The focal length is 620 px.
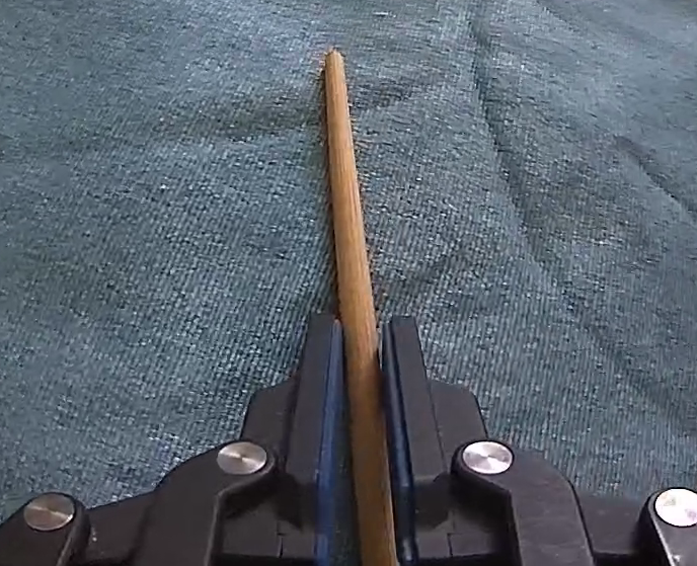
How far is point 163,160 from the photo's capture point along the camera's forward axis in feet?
0.460

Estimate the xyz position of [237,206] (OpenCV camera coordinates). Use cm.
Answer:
(-2.5, -1.7, 13.9)

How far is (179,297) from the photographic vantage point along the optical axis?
13.0cm

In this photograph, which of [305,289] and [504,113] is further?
[504,113]

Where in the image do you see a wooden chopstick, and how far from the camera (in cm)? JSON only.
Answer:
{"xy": [351, 210], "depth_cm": 13.9}

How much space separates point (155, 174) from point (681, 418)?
139 millimetres

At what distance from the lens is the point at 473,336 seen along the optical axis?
13.7 centimetres

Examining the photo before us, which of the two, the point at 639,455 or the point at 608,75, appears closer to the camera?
the point at 639,455

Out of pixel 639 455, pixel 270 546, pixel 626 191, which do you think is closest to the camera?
pixel 270 546

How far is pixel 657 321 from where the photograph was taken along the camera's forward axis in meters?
0.143

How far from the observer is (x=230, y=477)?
80mm

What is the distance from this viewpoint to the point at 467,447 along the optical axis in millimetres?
85

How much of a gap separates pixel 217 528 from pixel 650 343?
11.4 cm

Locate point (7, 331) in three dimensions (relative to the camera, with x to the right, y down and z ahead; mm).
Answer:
(-74, 13, 121)

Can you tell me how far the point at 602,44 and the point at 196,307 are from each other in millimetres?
143

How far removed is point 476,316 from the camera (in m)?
0.138

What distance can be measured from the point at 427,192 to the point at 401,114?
0.89 inches

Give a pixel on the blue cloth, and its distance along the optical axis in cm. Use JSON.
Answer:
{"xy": [161, 129], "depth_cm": 14.3}

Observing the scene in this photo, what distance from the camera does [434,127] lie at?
6.06 inches
